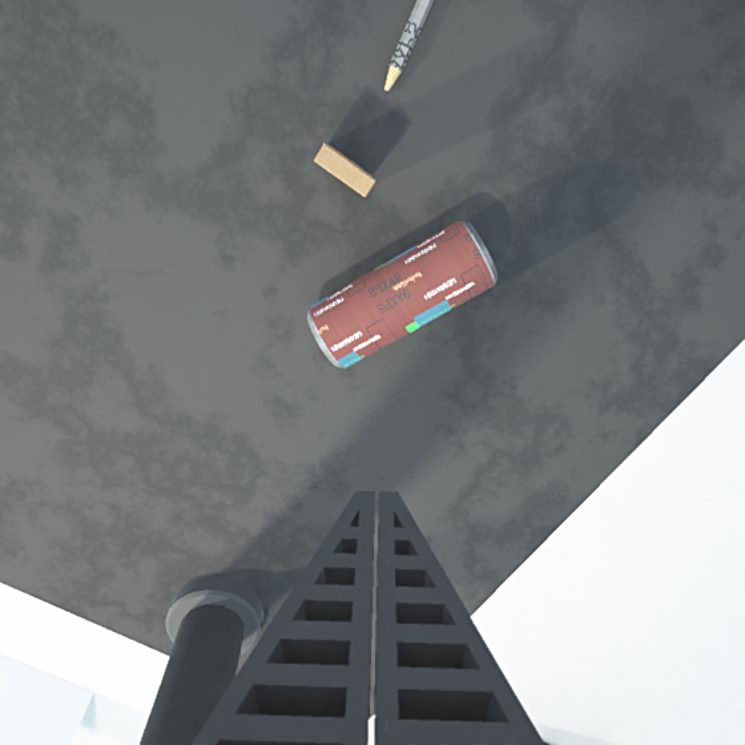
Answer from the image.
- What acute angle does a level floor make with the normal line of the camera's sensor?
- 68 deg.
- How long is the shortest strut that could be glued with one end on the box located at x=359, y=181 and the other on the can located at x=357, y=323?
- 51mm.
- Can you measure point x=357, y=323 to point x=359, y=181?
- 97mm.
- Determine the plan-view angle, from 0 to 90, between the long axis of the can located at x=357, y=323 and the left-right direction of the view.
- 30 deg.
